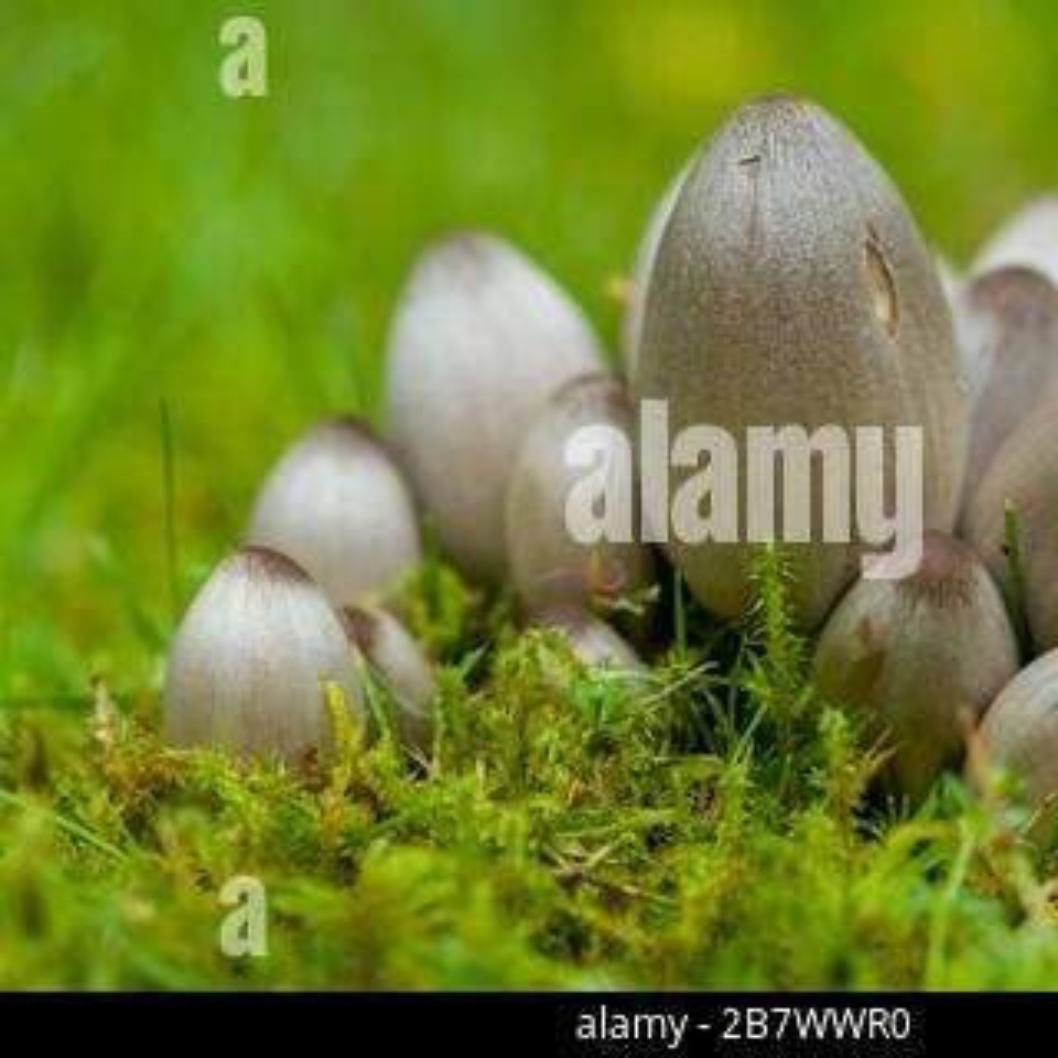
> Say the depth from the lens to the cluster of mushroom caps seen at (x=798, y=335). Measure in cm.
About 29.0cm.
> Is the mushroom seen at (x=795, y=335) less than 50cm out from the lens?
Yes.
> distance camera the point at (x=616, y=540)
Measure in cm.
About 31.1cm.
